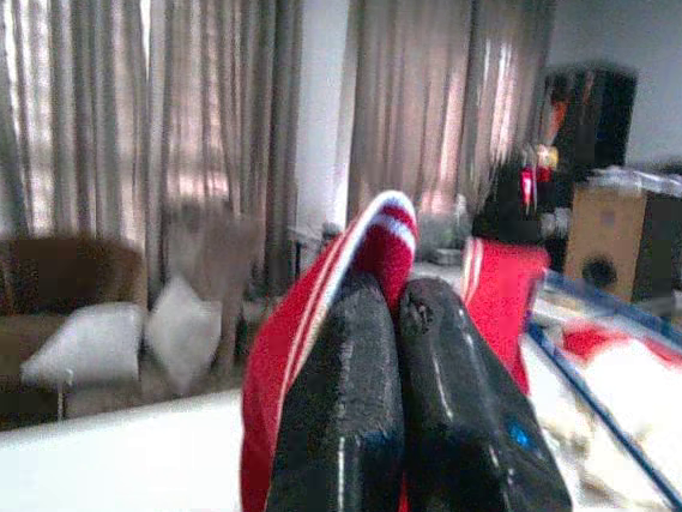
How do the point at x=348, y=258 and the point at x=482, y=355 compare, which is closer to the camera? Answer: point at x=482, y=355
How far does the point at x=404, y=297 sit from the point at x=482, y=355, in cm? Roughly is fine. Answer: 2
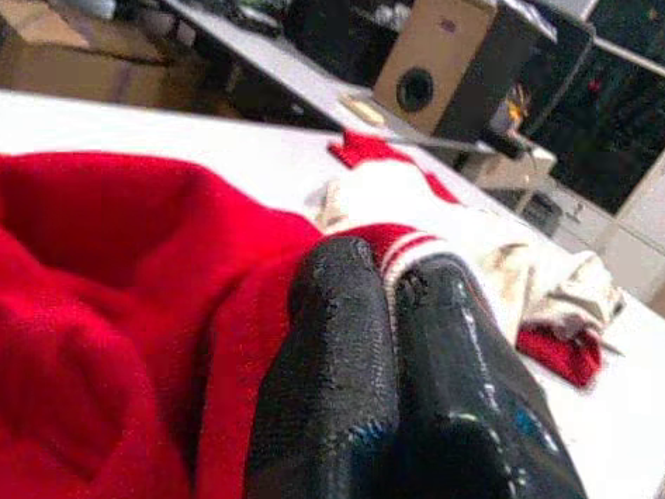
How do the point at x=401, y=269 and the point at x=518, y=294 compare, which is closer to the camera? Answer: point at x=401, y=269
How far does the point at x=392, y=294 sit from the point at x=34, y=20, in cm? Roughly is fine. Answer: 148
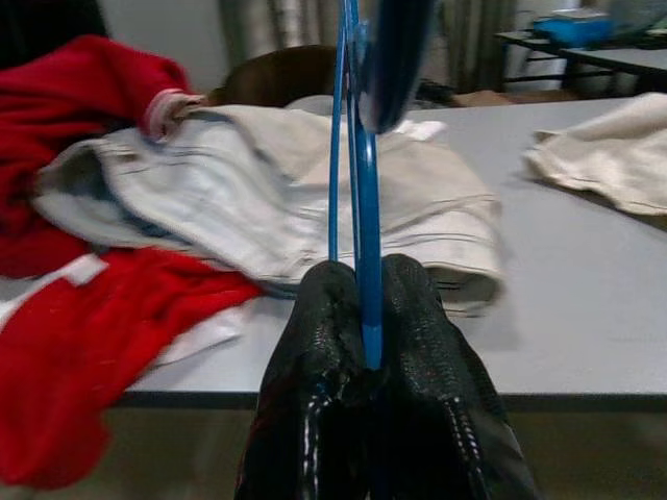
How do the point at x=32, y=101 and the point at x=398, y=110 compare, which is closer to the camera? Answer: point at x=398, y=110
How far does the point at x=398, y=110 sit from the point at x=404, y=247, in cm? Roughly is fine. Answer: 23
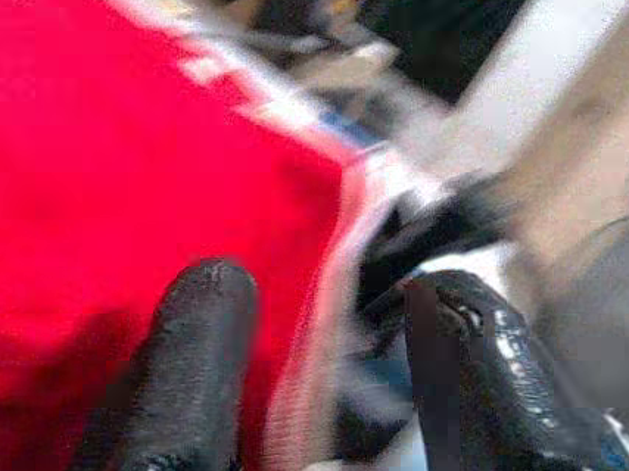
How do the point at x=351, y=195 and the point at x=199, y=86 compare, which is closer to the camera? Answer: point at x=351, y=195
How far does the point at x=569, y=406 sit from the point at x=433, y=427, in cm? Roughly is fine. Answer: 2
